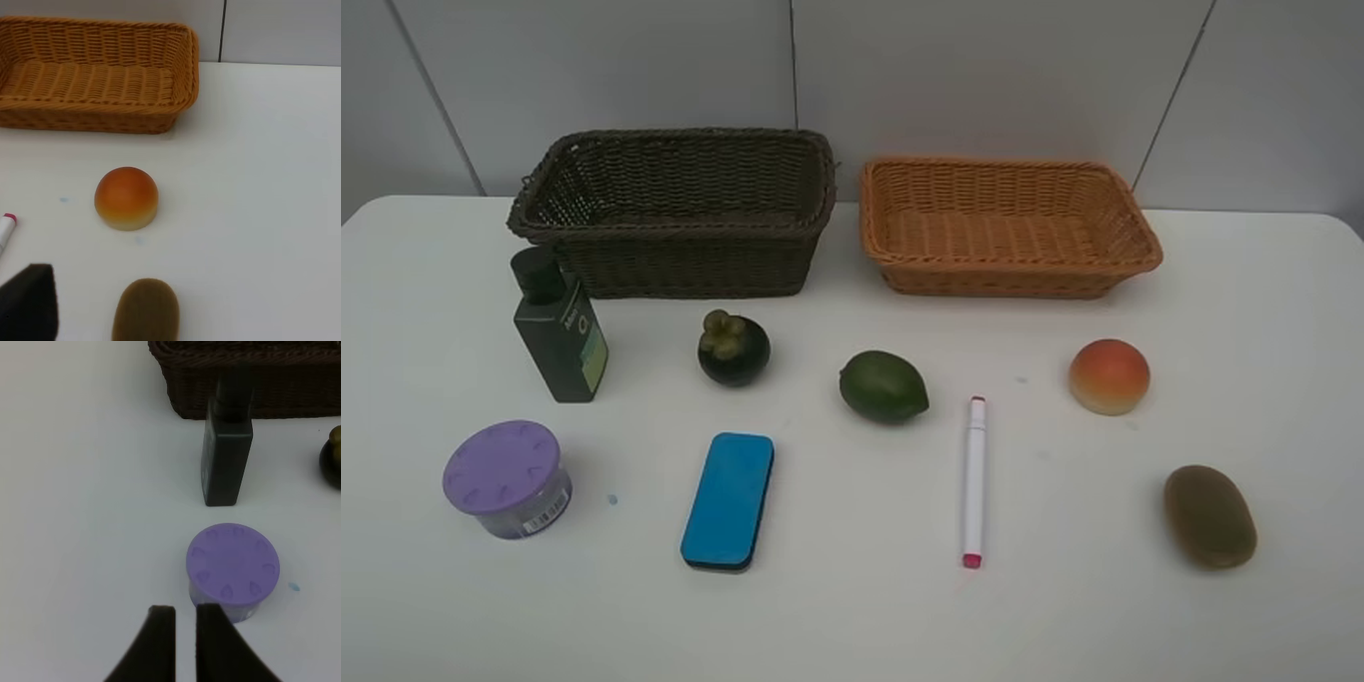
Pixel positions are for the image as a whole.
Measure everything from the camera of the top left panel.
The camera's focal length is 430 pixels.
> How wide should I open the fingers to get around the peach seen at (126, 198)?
6.5 cm.
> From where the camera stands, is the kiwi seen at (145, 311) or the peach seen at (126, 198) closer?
The kiwi.
